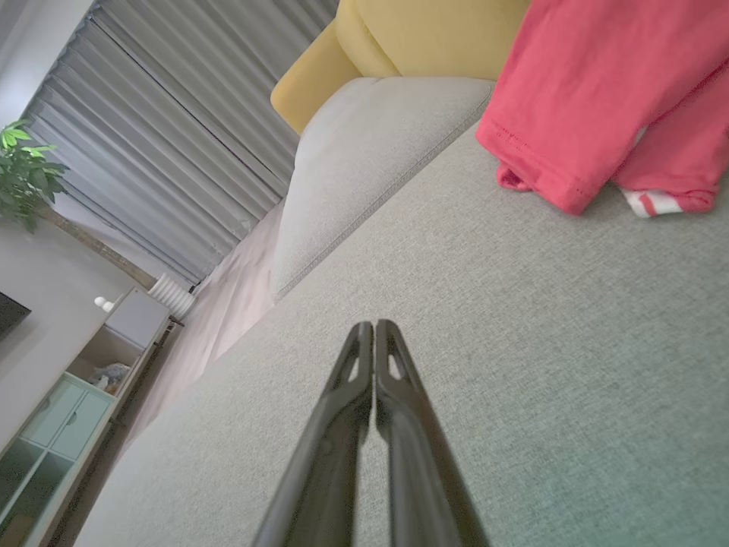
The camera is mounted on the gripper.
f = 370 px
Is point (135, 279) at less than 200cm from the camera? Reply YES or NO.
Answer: NO
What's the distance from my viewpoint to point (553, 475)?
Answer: Depth: 13.3cm.
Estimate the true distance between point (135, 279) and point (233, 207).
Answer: They're about 113.3cm apart.
